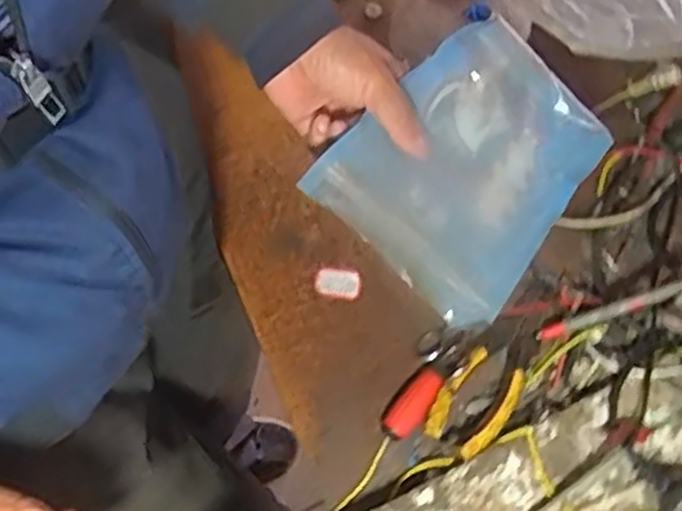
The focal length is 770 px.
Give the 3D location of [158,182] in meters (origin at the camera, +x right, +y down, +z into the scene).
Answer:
(-0.108, -0.043, 0.458)

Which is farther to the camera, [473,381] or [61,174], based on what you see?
[473,381]

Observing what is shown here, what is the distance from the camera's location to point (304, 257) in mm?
660

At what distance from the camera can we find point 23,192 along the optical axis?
0.400m

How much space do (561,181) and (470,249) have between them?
0.095 m

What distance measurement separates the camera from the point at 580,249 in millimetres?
666

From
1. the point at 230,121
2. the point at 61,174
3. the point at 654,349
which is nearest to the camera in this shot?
the point at 61,174

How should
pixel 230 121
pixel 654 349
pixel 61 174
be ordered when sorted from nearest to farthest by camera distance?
pixel 61 174
pixel 654 349
pixel 230 121

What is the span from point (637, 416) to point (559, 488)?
8.3 cm

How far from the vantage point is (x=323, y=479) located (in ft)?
4.512

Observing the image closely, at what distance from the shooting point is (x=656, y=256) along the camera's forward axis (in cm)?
65.6

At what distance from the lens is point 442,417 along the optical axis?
0.574 meters

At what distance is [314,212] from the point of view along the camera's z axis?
675mm

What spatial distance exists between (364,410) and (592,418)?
174 millimetres

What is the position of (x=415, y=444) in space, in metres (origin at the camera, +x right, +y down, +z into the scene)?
(0.057, 0.145, 0.589)

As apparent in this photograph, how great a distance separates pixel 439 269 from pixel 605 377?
184mm

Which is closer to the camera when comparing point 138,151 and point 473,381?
point 138,151

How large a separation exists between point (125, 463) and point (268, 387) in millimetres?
839

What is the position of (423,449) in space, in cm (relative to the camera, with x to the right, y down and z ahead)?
(6.3, 14.9, 58.9)

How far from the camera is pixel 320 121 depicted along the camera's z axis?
54.0 centimetres

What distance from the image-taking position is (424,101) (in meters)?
0.558

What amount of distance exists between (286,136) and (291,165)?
0.031 m
